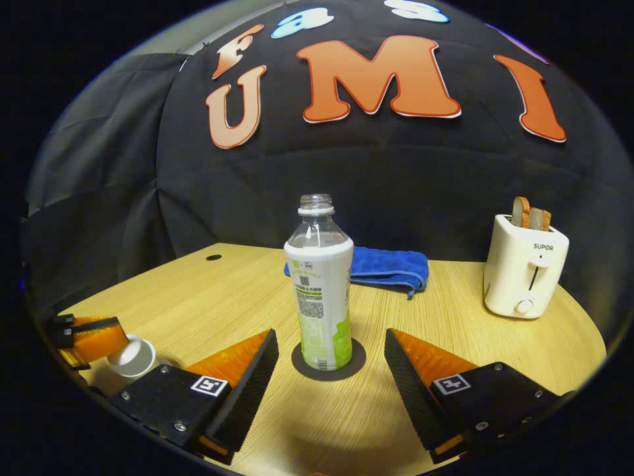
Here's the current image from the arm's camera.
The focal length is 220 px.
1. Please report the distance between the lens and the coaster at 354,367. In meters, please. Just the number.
0.198
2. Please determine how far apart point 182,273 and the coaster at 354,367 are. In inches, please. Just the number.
20.5
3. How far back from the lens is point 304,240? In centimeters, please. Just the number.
15.5
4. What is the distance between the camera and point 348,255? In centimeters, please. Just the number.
15.8
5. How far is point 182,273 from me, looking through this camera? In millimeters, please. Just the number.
502
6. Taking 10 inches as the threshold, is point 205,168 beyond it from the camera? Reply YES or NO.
YES
